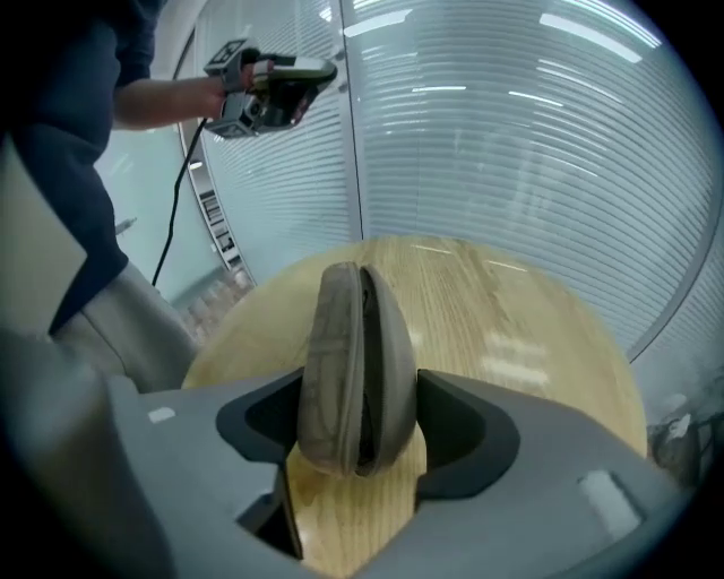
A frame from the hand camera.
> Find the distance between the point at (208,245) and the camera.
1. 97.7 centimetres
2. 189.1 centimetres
2
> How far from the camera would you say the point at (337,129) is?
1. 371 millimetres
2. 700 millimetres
1
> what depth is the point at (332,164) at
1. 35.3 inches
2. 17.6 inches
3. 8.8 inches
2
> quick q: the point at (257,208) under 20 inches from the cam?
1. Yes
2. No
2
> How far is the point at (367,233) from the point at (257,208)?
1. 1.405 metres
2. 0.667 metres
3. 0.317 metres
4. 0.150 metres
2
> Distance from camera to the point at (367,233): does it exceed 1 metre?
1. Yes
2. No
2
